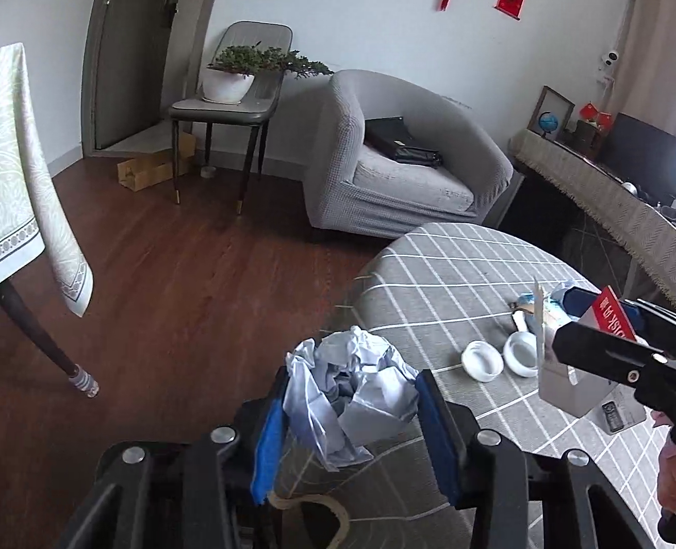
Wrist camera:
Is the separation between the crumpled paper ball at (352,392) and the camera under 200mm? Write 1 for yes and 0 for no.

1

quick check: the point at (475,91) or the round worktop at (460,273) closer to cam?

Going with the round worktop at (460,273).

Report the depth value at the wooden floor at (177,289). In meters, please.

The camera is 0.876m from the wooden floor at (177,289).

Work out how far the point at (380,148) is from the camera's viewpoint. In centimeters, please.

I'd say 118.4cm.

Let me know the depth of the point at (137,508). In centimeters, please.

Around 4.3cm.

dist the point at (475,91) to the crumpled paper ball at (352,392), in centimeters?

Approximately 171.8cm.

